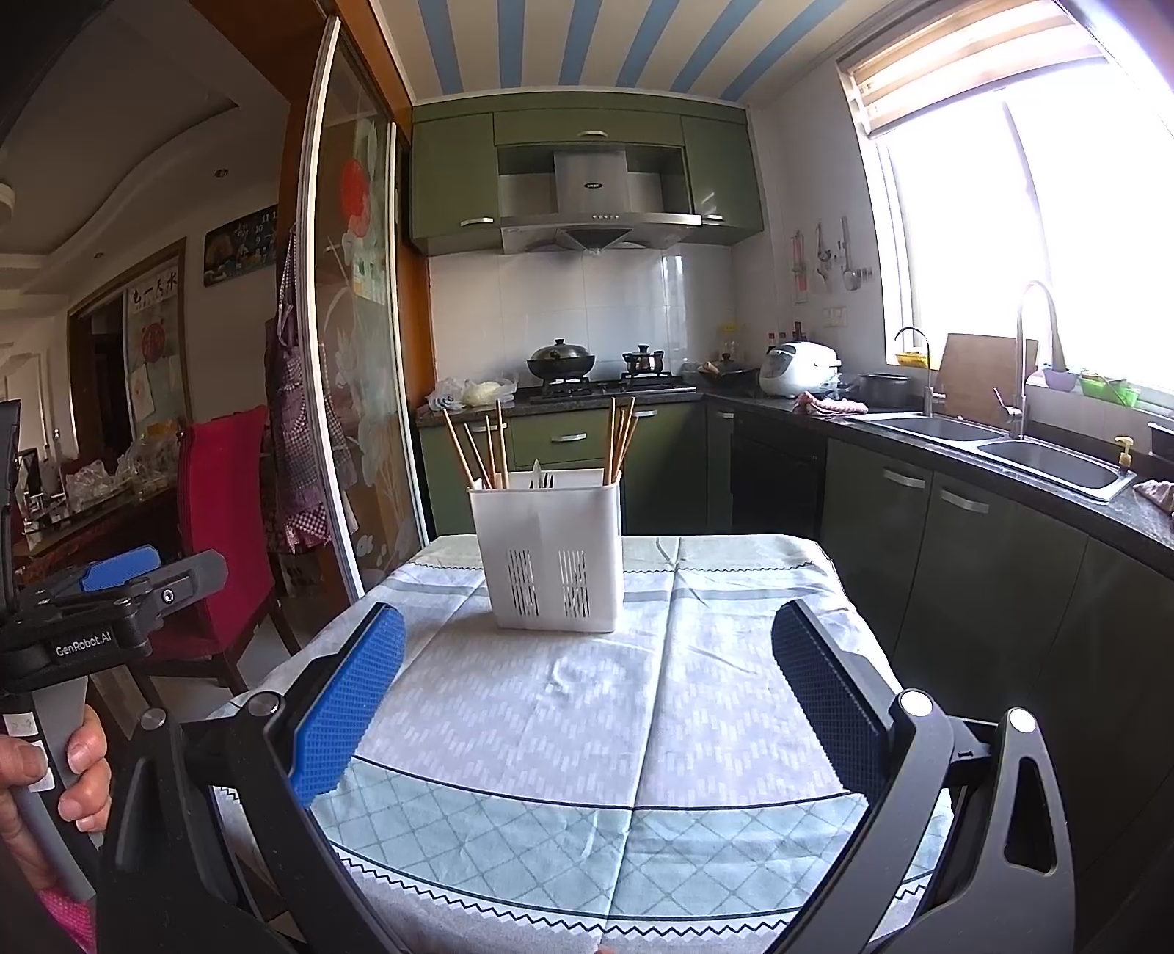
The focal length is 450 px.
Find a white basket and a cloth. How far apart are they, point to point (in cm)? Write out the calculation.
White basket: pixel (548, 544), depth ≈ 42.8 cm
Cloth: pixel (637, 787), depth ≈ 26.0 cm
Offset across the image ≈ 16.7 cm
Depth offset = 42.8 - 26.0 = 16.8 cm
Distance = √(offset across the image² + depth offset²) = √(16.7² + 16.8²) = 23.7 cm
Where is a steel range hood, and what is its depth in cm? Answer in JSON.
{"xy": [596, 216], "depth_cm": 181.1}
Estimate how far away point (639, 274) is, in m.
2.333
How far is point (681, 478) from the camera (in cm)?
207.7
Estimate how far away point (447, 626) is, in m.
0.479
